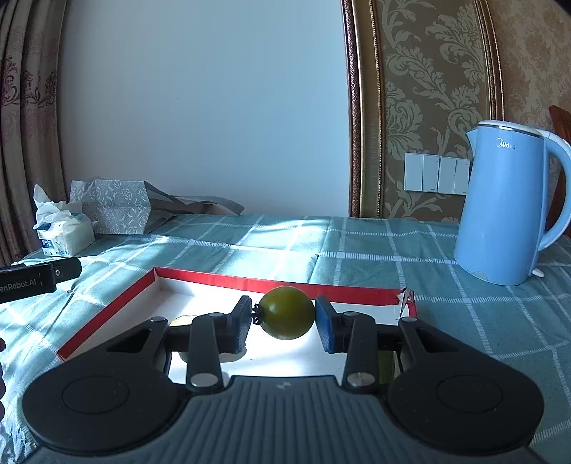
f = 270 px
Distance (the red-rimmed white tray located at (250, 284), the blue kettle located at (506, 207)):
35.7 cm
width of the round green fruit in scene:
2.9 cm
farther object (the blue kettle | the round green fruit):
The blue kettle
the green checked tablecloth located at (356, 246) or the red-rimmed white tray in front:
The red-rimmed white tray
